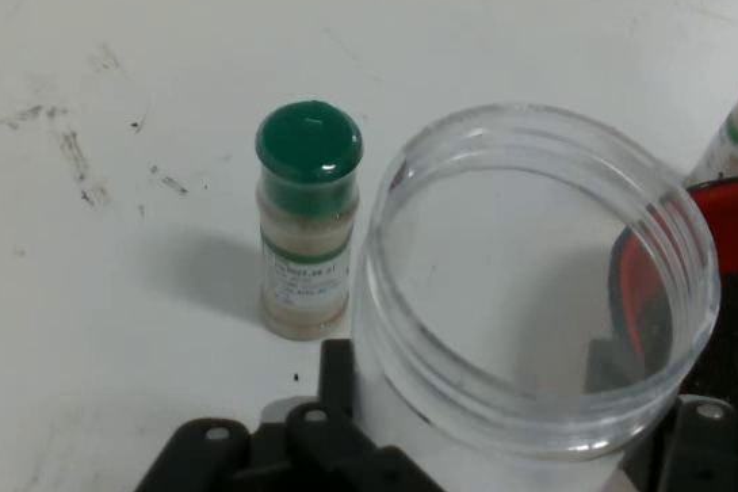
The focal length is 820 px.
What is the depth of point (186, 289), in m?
0.359
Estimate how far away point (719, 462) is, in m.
0.128
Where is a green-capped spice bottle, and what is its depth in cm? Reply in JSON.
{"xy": [309, 141], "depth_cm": 27.5}
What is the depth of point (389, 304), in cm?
15.1
